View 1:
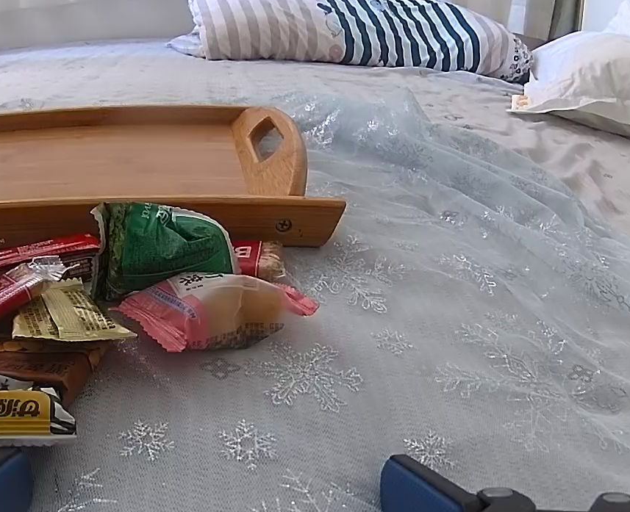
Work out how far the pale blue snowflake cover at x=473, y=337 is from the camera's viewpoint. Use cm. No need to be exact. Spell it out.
Twenty-two centimetres

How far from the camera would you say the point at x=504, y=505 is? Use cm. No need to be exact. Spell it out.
Eight centimetres

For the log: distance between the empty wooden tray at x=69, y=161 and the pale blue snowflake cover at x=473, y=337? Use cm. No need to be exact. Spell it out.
Thirty centimetres

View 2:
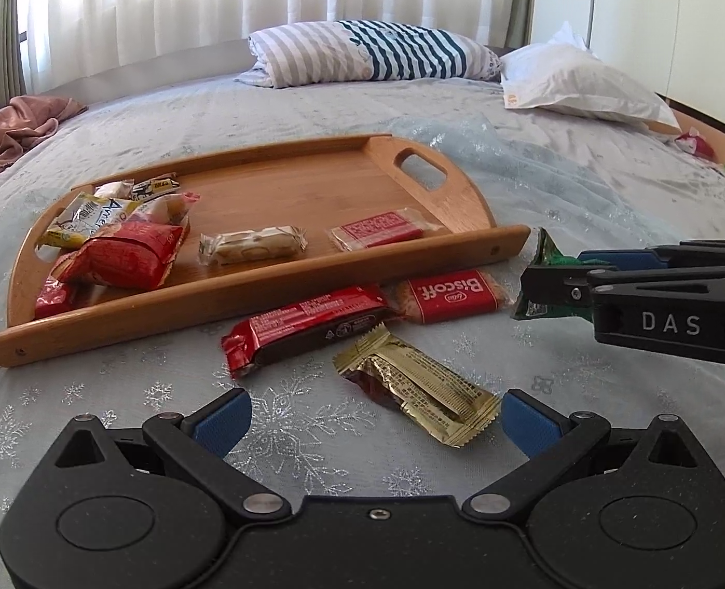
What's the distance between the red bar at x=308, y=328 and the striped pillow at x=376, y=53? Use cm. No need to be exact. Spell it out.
One hundred seventeen centimetres

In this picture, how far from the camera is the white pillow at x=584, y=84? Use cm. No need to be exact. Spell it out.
Seventy-eight centimetres

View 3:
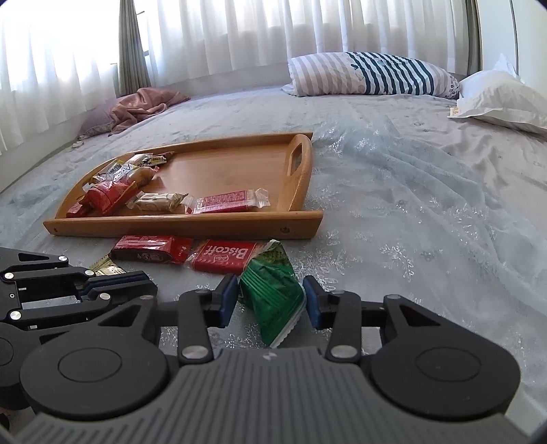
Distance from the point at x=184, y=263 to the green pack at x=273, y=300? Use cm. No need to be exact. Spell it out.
Eleven centimetres

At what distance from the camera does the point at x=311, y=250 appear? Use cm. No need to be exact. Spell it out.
Twenty-one centimetres

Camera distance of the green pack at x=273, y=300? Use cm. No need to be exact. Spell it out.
Twelve centimetres

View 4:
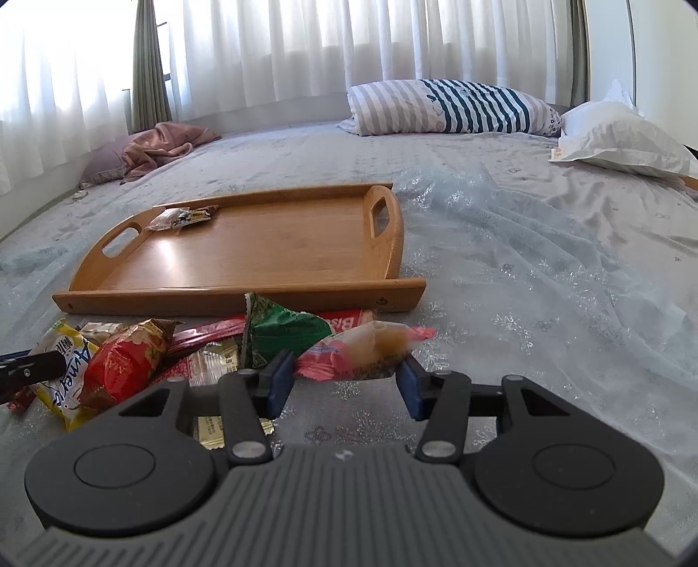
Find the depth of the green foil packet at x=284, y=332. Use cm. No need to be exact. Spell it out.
Nineteen centimetres

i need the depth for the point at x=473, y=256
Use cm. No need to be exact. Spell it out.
Twenty-nine centimetres

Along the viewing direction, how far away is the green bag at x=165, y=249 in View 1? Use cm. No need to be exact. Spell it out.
Twenty centimetres

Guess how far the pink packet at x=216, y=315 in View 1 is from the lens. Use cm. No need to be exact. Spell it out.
Eighteen centimetres

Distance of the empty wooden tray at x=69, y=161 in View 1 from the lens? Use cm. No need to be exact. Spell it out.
Thirty-six centimetres

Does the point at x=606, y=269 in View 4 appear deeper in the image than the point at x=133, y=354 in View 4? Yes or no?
Yes

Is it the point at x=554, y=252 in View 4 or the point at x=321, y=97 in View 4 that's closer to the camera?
The point at x=554, y=252 in View 4

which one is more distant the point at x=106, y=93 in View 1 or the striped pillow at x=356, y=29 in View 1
The striped pillow at x=356, y=29 in View 1

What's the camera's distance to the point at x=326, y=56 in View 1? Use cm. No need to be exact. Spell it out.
One hundred nineteen centimetres

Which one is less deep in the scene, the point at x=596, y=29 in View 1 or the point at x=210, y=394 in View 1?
The point at x=210, y=394 in View 1

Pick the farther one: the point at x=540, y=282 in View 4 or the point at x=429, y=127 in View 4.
The point at x=429, y=127 in View 4

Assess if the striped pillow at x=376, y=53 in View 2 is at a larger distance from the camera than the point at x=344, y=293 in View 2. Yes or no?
Yes

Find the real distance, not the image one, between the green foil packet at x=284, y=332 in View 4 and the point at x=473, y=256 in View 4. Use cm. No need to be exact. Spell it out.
Twenty centimetres

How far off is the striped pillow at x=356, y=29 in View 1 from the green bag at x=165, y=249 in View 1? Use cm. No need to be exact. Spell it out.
One hundred seventeen centimetres

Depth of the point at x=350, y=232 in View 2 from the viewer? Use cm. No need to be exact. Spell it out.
Twenty-six centimetres

